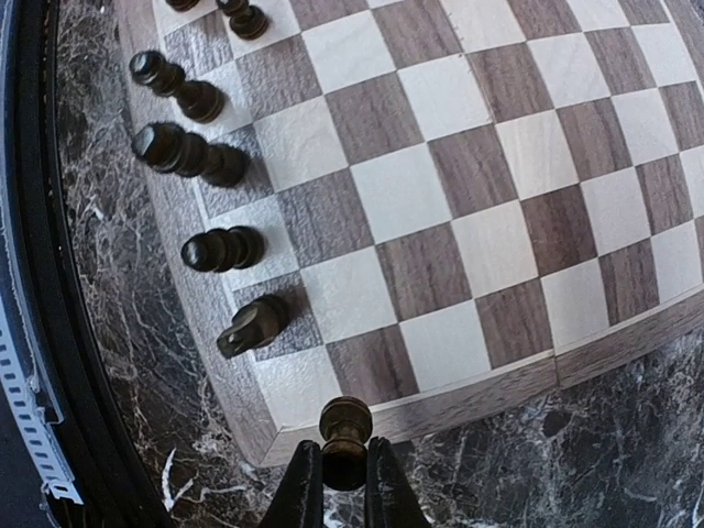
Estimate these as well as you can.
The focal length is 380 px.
**So how far away from us is the point at (579, 37) in this picture? Round it. Tell me briefly.**
About 12 cm from the camera.

**Depth reading at the point at (89, 407)? Round it. Tell me briefly.**
Roughly 19 cm from the viewpoint.

**How far does the point at (262, 200) lie from the point of view of this shot? Round it. Tell me briefly.**
Roughly 14 cm from the viewpoint.

**Order the point at (59, 463) and the point at (376, 496) by distance to the camera: which is closest? Tell me briefly.**
The point at (376, 496) is in front.

**distance camera the point at (650, 179)
Round it. Tell me briefly.**
Approximately 12 cm.

**How far do you reckon the point at (262, 200) is from the point at (650, 179)? Round it. Tell me briefly.**
About 16 cm apart.

